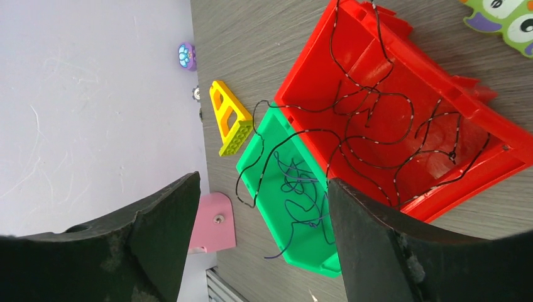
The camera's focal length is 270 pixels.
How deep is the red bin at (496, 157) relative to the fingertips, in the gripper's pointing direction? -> Ignoring sideways offset, the red bin at (496, 157) is ahead of the fingertips along the approach axis by 2.8 centimeters.
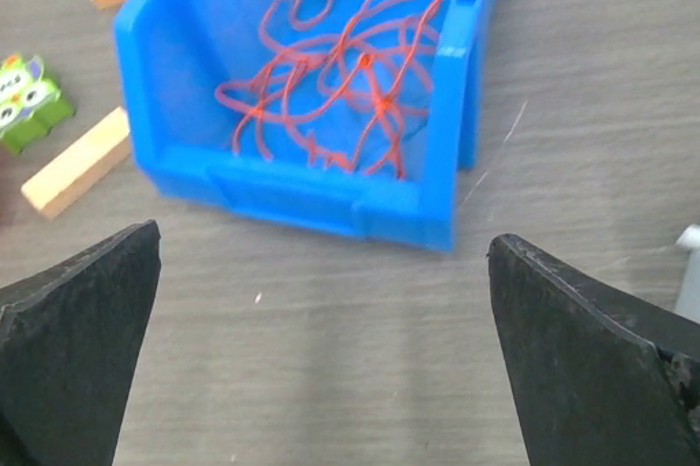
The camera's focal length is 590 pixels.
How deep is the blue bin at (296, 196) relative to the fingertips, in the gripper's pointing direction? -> Ignoring sideways offset, the blue bin at (296, 196) is ahead of the fingertips along the approach axis by 7.9 centimeters.
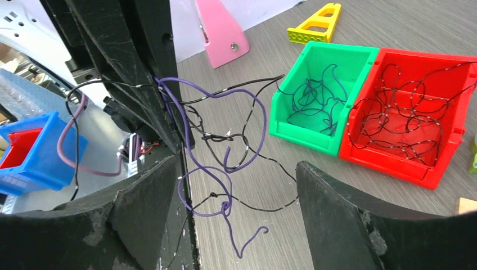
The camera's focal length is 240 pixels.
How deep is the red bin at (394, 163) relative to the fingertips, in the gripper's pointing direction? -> Ignoring sideways offset, the red bin at (394, 163) is ahead of the fingertips along the approach axis by 9.2 centimeters.
